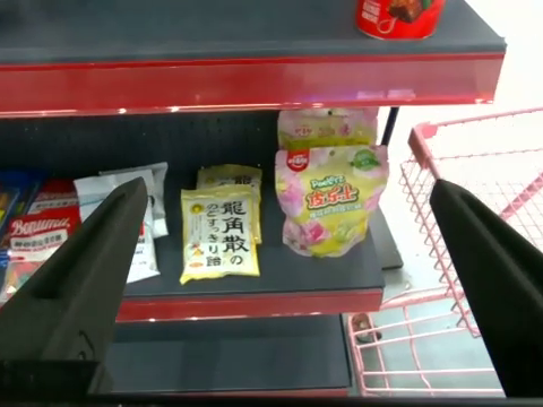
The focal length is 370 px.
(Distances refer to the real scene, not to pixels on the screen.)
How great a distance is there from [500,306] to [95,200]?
68.8 cm

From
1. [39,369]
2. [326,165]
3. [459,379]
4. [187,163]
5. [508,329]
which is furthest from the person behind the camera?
[459,379]

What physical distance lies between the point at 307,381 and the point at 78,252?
0.914 metres

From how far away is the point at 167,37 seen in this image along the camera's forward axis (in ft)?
0.978

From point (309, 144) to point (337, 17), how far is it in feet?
1.013

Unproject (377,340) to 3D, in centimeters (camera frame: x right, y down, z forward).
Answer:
(29.4, 38.5, 104.9)

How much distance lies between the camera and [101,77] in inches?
11.22

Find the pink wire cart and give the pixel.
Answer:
(515, 119)

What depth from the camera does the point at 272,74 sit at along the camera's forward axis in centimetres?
29.2

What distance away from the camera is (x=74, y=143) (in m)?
0.710

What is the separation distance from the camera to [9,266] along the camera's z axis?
0.611 m

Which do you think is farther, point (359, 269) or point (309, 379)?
point (309, 379)

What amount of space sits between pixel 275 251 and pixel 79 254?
57.9 cm

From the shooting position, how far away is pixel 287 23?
0.311 meters

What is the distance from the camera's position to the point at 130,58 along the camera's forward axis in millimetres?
284

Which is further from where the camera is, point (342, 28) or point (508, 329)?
point (342, 28)

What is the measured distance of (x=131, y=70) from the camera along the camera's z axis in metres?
0.285

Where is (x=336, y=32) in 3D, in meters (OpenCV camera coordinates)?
(0.051, -0.137, 0.298)
